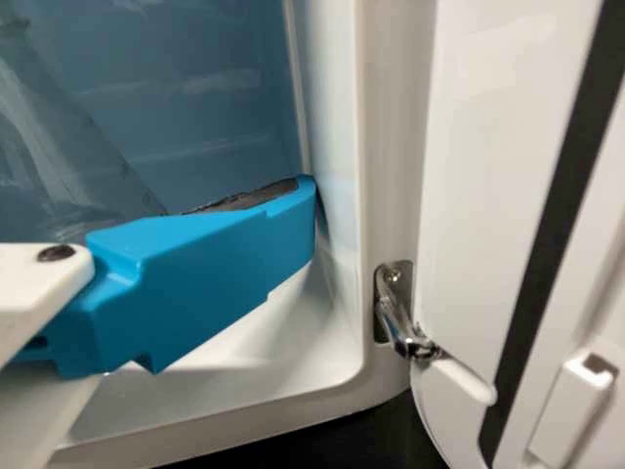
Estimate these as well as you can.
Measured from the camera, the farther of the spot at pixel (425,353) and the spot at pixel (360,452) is the spot at pixel (360,452).
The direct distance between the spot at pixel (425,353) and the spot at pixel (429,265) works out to 3 cm.
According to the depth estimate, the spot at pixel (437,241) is 10 cm from the camera.
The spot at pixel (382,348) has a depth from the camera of 14 cm.
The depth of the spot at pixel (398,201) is 11 cm.
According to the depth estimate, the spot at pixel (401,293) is 12 cm from the camera.
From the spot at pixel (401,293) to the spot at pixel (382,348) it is 3 cm.
